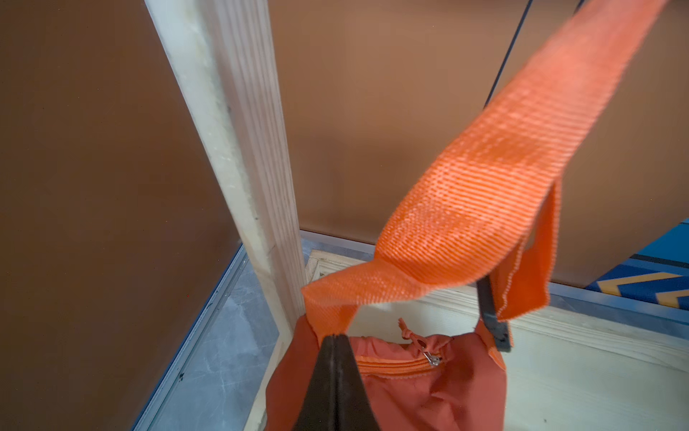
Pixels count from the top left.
**Question:** Need to align with the orange strap: what's my horizontal and vertical correction? Use mm. Answer in JSON. Count right and down as positive.
**Answer:** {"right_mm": 39, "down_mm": -51}

